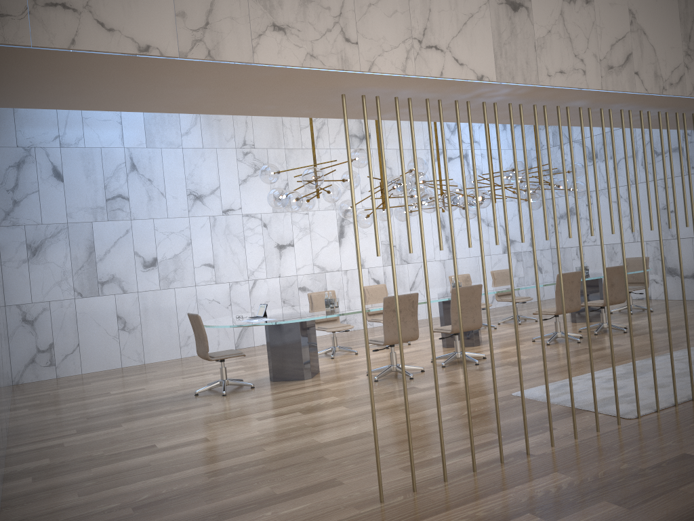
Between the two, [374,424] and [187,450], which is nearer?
[374,424]

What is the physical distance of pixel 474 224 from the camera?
13998 mm

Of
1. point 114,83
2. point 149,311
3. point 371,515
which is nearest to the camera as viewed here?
point 114,83

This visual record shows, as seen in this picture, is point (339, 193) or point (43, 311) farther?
point (43, 311)

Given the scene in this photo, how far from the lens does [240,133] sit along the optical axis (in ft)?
37.3

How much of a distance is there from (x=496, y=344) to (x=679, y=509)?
578 centimetres

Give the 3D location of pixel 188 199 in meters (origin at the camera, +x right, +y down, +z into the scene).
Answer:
(-2.87, -1.10, 10.85)

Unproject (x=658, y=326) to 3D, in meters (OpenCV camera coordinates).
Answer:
(4.75, 1.01, 9.17)

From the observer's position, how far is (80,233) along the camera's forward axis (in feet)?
32.8

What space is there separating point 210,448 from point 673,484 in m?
3.42

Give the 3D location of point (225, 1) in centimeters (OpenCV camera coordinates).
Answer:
(-60, -129, 299)

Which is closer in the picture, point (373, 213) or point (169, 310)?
point (373, 213)

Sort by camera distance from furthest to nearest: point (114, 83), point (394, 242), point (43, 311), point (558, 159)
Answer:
point (558, 159)
point (394, 242)
point (43, 311)
point (114, 83)

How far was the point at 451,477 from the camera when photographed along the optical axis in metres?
3.88

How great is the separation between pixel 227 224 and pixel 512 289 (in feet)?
25.7

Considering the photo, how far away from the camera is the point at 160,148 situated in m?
10.7

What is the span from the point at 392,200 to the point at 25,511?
9.91m

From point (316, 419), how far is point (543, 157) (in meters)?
11.6

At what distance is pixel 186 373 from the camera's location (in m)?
9.00

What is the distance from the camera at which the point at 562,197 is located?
48.2ft

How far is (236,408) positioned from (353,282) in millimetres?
6220

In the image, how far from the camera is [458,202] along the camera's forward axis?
27.9ft

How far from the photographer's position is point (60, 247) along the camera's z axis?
9.83 metres
